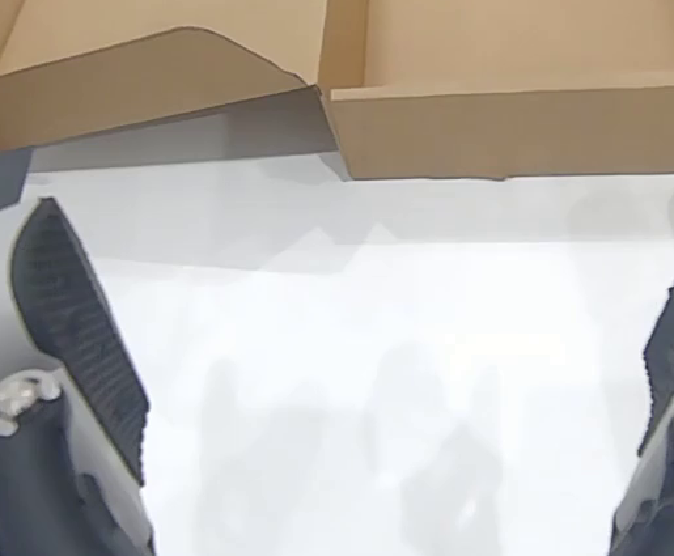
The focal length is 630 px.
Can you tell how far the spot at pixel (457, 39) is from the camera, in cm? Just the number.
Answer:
33.6
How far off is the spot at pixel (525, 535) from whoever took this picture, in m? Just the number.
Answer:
0.244
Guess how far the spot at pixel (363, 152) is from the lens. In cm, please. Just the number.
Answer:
28.5
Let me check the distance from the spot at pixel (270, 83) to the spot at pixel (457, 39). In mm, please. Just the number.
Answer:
138
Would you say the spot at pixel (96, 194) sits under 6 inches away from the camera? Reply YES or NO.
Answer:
NO
